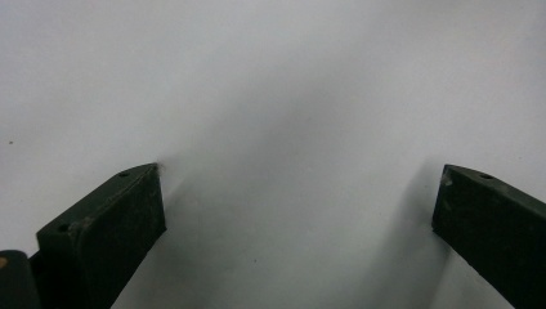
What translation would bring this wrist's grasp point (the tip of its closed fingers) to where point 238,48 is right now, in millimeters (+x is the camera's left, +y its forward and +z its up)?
(24, 4, 52)

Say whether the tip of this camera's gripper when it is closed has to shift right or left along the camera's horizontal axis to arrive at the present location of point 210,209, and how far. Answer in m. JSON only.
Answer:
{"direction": "left", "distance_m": 0.031}

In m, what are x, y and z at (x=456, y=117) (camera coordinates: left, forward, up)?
(-0.071, 0.107, 0.014)

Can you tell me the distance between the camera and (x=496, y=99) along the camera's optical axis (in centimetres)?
10.9

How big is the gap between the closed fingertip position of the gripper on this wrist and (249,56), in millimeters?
52

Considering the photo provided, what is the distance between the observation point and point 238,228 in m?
0.096

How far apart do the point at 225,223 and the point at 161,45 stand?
80mm

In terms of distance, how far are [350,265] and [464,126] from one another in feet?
0.225

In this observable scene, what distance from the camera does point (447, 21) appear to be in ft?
0.395

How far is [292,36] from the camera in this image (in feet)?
0.389

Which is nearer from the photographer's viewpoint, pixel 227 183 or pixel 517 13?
pixel 227 183

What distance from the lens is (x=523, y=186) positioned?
0.325ft

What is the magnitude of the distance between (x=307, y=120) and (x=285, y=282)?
5.8 cm

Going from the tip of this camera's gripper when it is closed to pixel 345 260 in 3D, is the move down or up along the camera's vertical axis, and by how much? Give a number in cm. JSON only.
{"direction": "down", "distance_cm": 2.8}

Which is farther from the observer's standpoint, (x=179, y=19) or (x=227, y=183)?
(x=179, y=19)

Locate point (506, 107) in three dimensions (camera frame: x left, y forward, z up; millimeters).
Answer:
(-91, 108, 18)

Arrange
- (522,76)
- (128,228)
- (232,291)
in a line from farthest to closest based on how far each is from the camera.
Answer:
(522,76) → (232,291) → (128,228)

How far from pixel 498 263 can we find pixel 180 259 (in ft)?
0.294

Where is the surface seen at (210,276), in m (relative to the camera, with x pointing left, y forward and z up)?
(0.021, 0.091, -0.040)

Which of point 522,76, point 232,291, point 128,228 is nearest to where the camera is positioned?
point 128,228

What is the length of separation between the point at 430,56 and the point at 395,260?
3.28 inches

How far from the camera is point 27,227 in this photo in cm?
9.6

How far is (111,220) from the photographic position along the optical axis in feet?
0.200

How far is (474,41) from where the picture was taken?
117 mm

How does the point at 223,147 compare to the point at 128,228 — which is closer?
the point at 128,228

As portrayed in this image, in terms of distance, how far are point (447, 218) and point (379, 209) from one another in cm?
2.2

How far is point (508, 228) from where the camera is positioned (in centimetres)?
6.4
